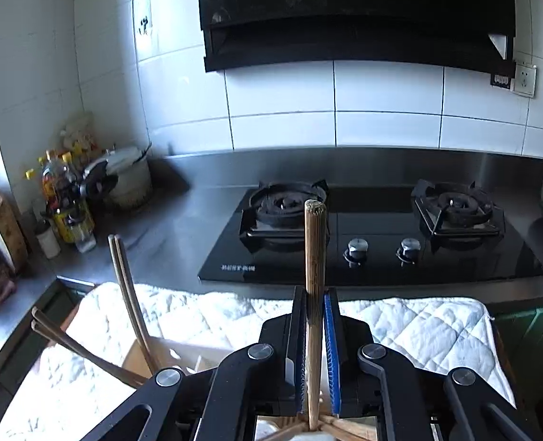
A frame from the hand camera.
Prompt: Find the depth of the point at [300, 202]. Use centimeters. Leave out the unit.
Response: 71

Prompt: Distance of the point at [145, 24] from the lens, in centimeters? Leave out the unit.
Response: 76

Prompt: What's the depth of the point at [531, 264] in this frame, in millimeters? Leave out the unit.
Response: 442

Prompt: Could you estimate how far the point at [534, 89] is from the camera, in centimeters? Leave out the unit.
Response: 58

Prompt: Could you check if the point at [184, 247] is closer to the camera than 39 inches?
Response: yes

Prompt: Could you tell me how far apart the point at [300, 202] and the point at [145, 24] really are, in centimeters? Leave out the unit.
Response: 80

